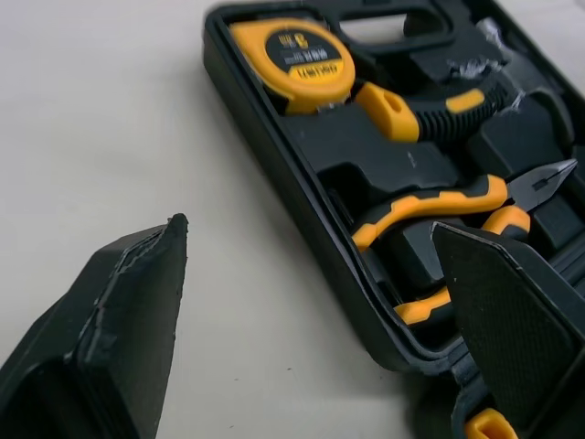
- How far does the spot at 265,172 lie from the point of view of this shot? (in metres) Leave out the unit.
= 0.163
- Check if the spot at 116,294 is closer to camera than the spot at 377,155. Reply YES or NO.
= YES.
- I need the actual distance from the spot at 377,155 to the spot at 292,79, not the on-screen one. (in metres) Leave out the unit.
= 0.052
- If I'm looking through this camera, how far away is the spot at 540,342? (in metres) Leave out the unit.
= 0.062
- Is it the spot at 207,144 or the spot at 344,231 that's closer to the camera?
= spot at 344,231
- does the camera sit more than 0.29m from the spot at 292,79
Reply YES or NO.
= NO.
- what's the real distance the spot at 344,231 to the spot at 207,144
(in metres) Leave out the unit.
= 0.075
